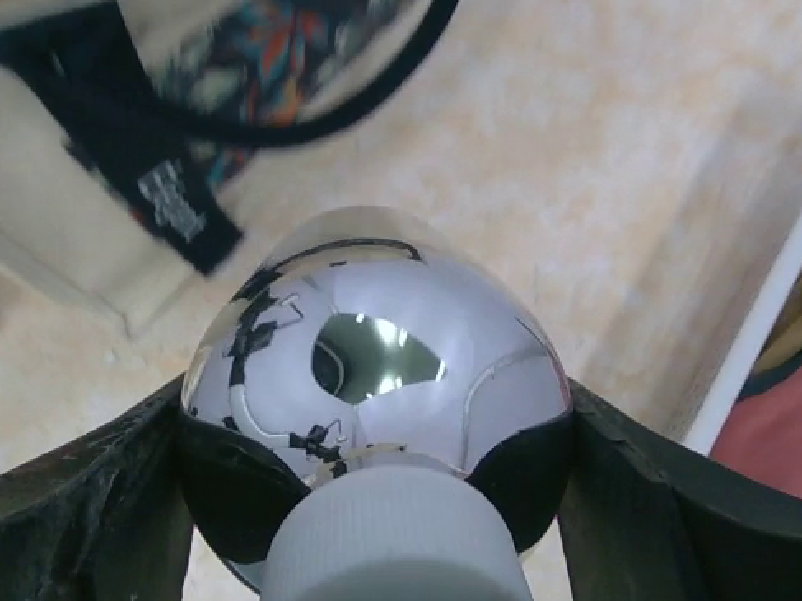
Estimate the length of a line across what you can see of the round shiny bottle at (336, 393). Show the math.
Physical size ≈ 6.8 cm
Opposite edges: (183, 414), (558, 363)
Size in the image = √((558 − 183)² + (414 − 363)²) = 378 px
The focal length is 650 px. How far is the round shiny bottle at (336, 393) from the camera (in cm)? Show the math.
Distance = focal length × physical size ÷ size in the image = 650 × 6.8 ÷ 378 = 11.7 cm
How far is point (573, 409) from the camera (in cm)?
12.1
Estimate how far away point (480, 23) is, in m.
0.46
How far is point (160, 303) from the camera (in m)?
0.40
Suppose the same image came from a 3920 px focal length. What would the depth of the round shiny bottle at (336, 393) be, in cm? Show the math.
Distance = focal length × physical size ÷ size in the image = 3920 × 6.8 ÷ 378 = 70.5 cm
